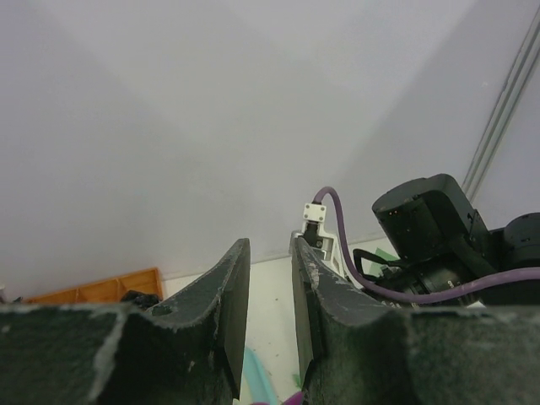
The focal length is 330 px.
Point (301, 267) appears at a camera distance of 0.107 meters.
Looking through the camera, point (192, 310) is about 0.072 meters away.
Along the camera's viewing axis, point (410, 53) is 0.673 meters out.
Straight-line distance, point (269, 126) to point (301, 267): 0.588 meters.
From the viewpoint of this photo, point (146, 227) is 0.715 meters away.
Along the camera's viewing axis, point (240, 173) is 0.711 meters out.
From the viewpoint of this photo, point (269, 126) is 0.669 meters away.
